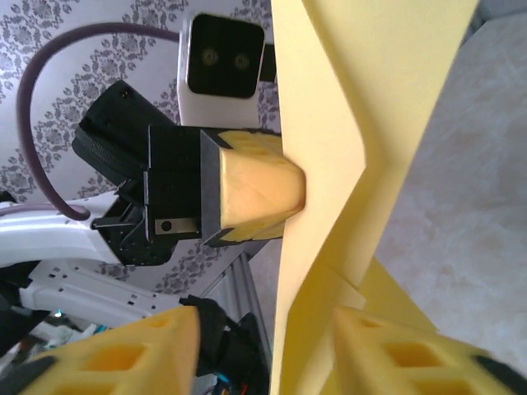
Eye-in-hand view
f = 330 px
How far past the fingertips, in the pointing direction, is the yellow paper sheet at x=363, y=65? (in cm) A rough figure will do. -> Roughly 3 centimetres ahead of the tips.
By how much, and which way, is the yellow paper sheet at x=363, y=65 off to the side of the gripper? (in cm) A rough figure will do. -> 3 centimetres to the right, approximately.
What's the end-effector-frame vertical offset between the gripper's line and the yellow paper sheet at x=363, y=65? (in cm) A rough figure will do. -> Go 7 centimetres up.
